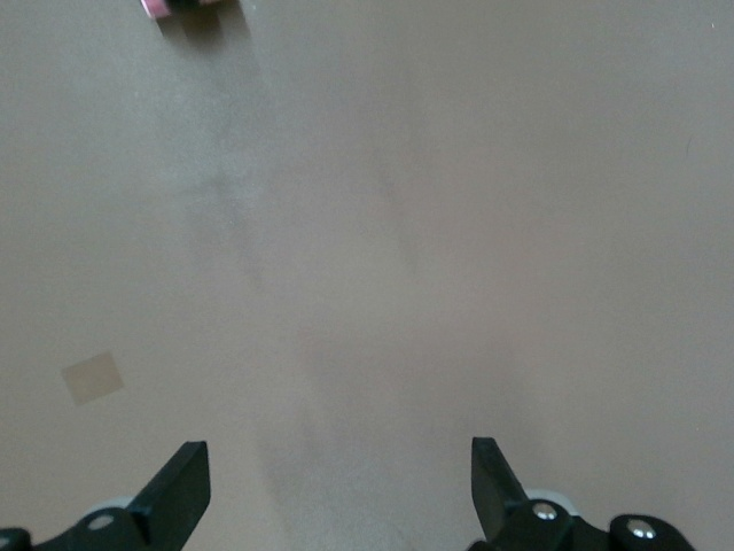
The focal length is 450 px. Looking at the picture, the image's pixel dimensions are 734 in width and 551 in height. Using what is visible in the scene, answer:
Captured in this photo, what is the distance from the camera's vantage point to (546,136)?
0.296 metres

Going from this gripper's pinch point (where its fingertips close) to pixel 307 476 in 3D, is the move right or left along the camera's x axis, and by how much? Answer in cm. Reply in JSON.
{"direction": "left", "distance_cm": 2.9}

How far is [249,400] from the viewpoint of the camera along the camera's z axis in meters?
0.272

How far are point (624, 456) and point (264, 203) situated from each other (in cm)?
29.2

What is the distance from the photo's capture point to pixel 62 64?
0.863 ft

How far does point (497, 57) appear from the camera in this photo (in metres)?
0.293

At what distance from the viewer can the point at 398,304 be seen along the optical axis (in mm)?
284

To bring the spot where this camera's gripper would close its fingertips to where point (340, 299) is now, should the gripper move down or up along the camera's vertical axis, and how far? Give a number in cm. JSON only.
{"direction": "up", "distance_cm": 5.1}

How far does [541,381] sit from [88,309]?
11.32 inches

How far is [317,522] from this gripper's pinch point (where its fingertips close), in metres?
0.144

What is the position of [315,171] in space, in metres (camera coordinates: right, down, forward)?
(-0.034, -0.068, 0.279)

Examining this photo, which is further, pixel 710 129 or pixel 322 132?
pixel 710 129

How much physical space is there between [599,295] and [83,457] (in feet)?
1.117

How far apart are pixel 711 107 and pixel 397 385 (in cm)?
29.3

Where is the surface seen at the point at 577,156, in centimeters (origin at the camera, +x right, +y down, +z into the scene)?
(14.0, -8.4, 29.9)

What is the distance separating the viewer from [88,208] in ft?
0.865

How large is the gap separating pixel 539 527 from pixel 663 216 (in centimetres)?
28.2

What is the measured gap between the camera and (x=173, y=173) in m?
0.269

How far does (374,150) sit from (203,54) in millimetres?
120

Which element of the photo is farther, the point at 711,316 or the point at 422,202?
the point at 711,316

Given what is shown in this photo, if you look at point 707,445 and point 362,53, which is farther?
point 707,445

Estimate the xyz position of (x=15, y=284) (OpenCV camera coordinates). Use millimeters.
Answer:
(-208, 2, 258)

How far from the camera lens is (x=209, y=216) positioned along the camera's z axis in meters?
0.271

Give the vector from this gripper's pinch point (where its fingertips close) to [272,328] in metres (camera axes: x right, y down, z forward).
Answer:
(-0.050, -0.032, 0.110)

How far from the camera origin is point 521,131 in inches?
11.59
